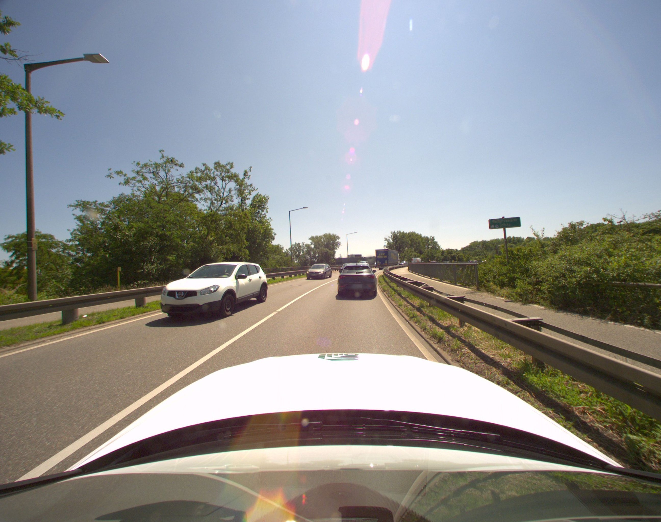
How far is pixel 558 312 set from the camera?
5439mm

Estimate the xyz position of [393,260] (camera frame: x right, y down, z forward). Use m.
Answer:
(12.39, 0.18, 52.96)

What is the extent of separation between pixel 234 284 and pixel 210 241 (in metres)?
14.1

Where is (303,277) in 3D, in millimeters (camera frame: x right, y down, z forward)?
(-3247, 1822, 25132)

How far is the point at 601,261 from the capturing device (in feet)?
17.5

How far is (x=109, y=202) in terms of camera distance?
13.8 m

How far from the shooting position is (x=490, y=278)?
28.8 ft

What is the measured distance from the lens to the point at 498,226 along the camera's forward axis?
8.41 m

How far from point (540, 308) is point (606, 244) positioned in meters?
2.27

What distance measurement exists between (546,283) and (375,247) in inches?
1678

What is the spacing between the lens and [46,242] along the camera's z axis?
22.4 m

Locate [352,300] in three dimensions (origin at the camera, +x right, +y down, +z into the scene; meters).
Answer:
(0.66, 1.57, 9.61)

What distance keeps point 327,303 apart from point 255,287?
266cm

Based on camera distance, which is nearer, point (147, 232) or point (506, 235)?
point (506, 235)

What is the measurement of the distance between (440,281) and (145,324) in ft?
42.4

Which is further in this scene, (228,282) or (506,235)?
(506,235)

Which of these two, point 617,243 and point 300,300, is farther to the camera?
point 300,300

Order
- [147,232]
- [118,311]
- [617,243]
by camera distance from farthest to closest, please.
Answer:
[147,232] → [118,311] → [617,243]

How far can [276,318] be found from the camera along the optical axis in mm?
6770

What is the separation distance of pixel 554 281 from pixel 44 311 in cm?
1159

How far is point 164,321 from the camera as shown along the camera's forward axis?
21.8 feet

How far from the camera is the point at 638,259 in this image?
4793 millimetres

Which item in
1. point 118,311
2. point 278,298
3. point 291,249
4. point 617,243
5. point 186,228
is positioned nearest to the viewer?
point 617,243
